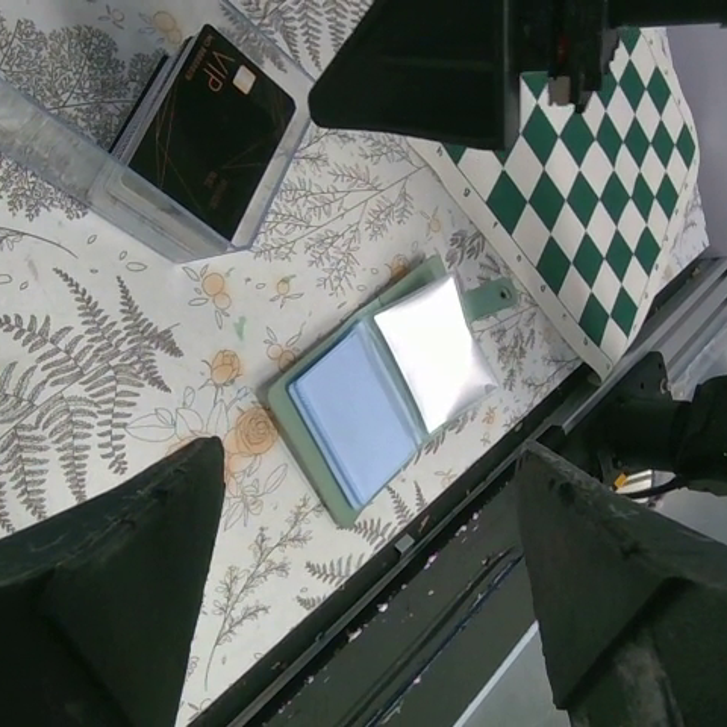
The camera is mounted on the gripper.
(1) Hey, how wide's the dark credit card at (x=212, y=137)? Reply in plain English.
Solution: About 5.2 centimeters.
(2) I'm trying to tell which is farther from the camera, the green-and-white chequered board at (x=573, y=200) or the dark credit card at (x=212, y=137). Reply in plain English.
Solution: It's the green-and-white chequered board.
